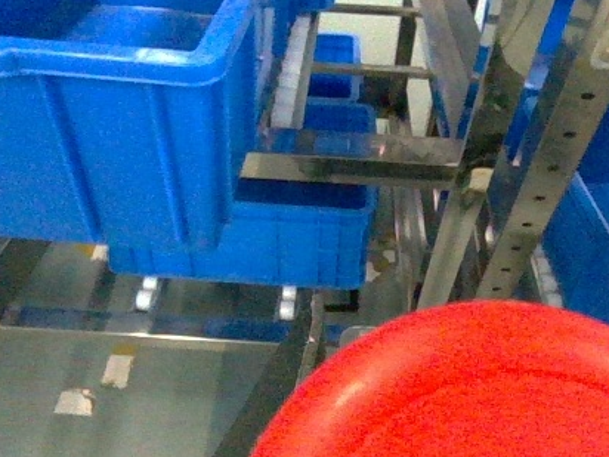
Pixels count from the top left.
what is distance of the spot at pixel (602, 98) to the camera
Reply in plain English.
Maybe 53.4 cm.

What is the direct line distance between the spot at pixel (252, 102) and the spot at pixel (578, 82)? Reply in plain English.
Roughly 30.0 cm in a straight line.

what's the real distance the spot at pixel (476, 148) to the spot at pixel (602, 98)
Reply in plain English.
My estimate is 12.6 cm.

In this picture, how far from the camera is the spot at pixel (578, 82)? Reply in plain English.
It's about 52.5 cm away.

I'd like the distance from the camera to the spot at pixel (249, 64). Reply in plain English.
I'd estimate 48.7 cm.

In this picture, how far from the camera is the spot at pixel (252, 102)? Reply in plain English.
It's about 52.1 cm away.

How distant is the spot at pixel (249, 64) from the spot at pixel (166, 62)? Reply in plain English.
Roughly 15.2 cm in a straight line.

